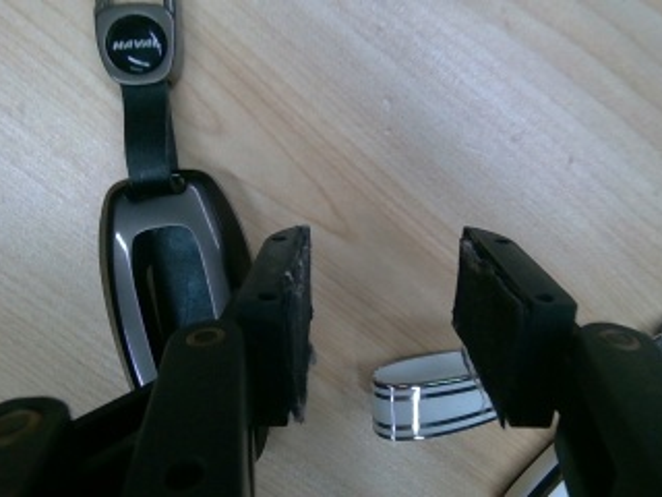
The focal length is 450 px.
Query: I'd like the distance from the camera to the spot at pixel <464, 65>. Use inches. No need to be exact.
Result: about 5 in
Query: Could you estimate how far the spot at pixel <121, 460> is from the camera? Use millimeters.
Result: about 62 mm
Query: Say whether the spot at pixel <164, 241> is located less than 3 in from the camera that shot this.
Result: no
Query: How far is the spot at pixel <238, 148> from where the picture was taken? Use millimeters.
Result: about 134 mm
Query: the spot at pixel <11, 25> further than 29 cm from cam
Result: no
